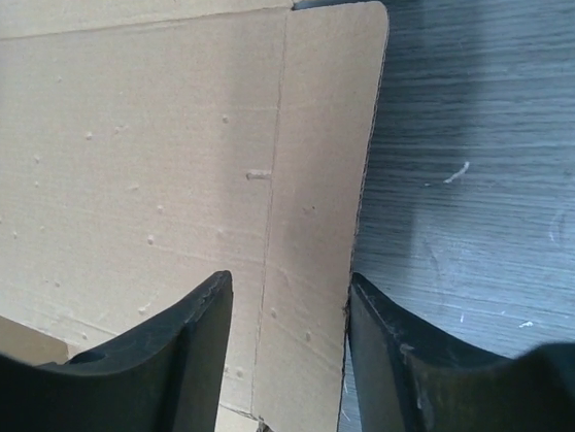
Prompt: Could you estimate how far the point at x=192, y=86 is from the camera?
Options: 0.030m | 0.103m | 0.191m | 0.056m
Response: 0.191m

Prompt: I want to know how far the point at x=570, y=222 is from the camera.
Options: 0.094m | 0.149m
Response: 0.149m

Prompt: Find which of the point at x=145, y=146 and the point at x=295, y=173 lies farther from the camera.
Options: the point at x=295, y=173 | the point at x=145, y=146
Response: the point at x=145, y=146

